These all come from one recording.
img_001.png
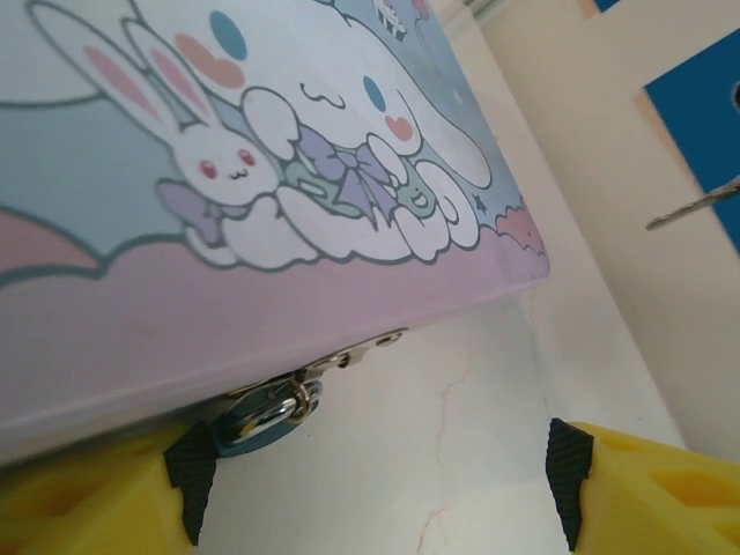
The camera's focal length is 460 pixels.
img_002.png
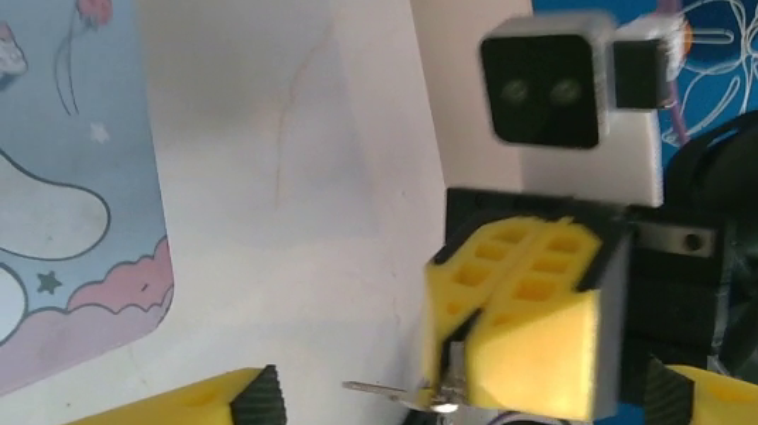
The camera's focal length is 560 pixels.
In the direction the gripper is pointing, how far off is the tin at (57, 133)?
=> 6 centimetres
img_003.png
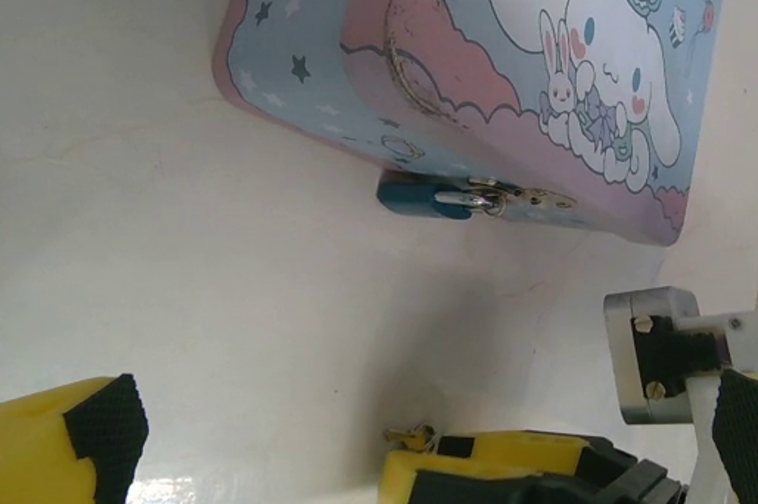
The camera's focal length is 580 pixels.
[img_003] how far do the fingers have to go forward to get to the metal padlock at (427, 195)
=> 11 centimetres
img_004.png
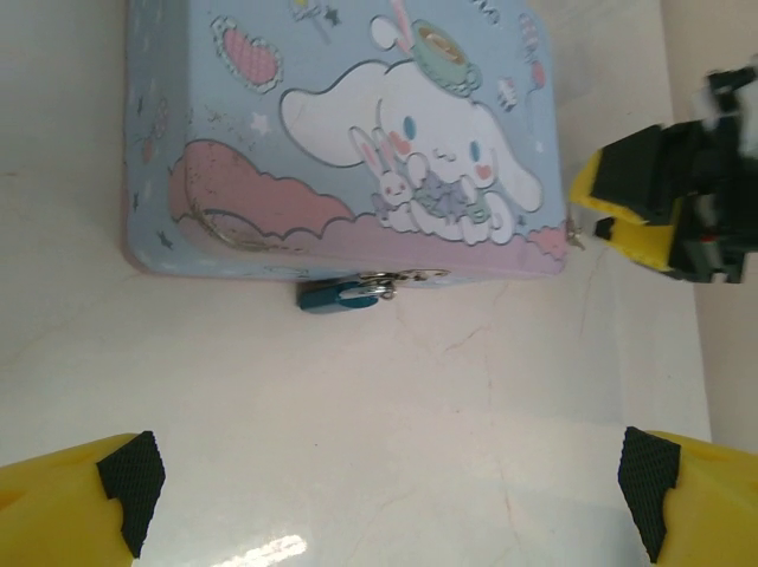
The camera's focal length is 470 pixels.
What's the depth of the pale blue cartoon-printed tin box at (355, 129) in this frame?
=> 14 centimetres
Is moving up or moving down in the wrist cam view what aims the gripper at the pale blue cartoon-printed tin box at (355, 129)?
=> up
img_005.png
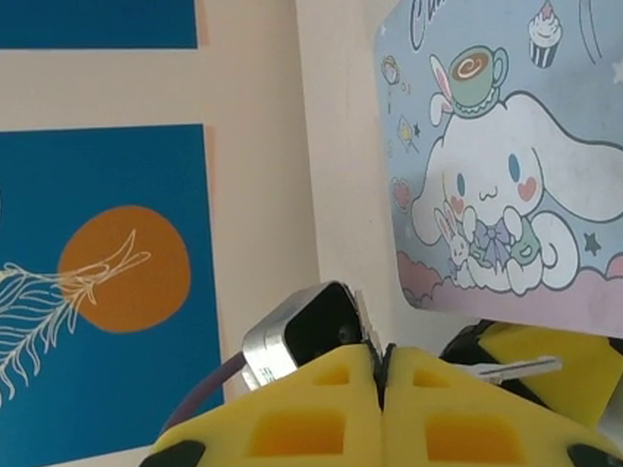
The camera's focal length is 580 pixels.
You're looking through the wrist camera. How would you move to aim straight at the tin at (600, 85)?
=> right by 5 centimetres, then up by 3 centimetres
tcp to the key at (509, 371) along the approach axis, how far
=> 9 centimetres
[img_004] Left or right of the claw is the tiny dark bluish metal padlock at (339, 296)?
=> left
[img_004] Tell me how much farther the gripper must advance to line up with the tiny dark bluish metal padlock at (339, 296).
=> 10 centimetres
